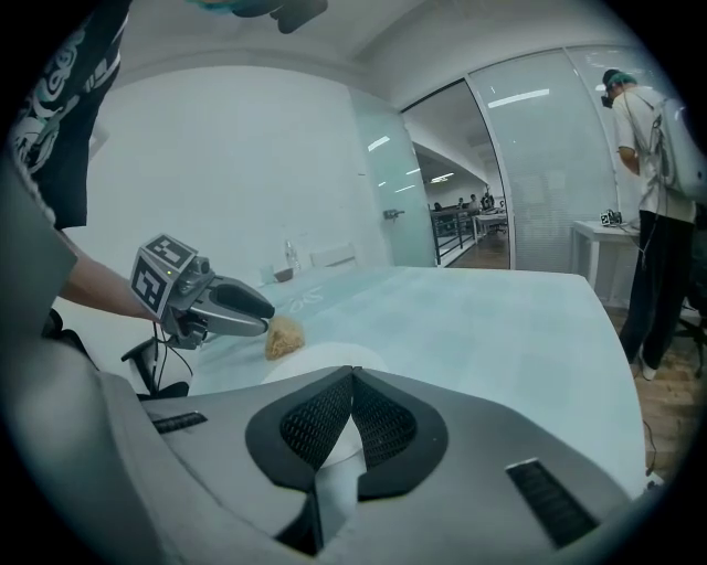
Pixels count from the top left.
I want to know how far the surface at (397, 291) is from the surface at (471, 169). Around 456.7 centimeters.
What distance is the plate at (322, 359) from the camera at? It's about 20.3 centimeters away.
